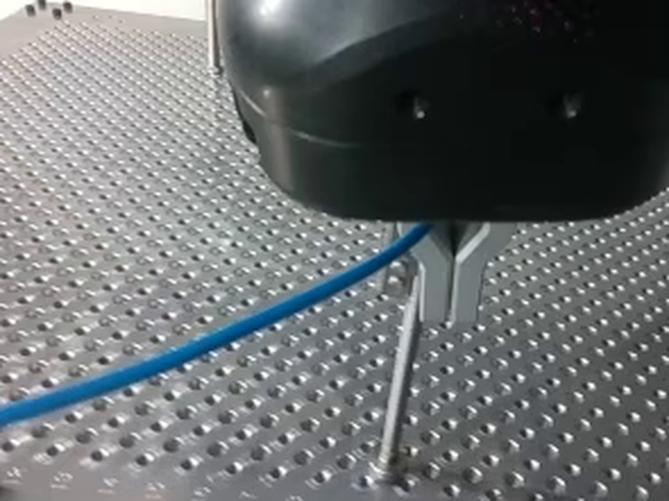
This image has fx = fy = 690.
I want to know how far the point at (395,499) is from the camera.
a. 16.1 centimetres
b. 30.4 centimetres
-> b
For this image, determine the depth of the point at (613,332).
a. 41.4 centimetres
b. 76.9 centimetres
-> a
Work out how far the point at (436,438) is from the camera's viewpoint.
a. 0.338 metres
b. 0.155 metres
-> a
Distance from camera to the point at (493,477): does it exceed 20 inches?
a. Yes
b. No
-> b
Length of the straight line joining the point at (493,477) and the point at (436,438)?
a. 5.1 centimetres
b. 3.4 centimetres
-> b
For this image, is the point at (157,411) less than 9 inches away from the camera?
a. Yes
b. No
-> b
